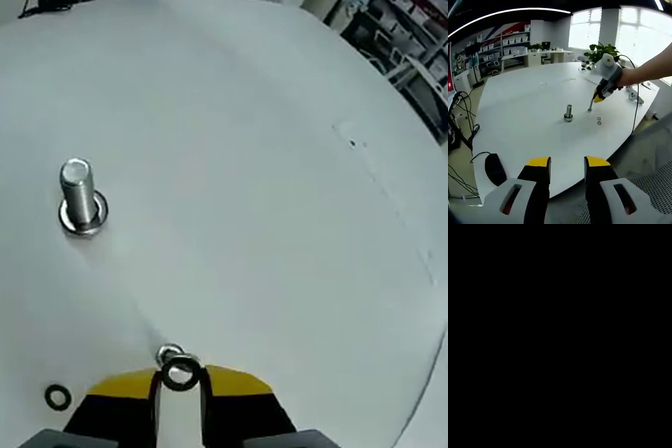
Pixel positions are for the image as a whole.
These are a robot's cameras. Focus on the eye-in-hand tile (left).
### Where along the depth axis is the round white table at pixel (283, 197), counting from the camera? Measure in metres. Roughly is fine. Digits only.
0.27

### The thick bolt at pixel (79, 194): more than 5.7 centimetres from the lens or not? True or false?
true

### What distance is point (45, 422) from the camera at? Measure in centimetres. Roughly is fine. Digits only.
12

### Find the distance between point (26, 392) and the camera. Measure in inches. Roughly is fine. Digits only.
5

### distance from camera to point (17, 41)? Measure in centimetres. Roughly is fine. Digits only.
25

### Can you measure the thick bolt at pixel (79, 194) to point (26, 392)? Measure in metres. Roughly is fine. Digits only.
0.14

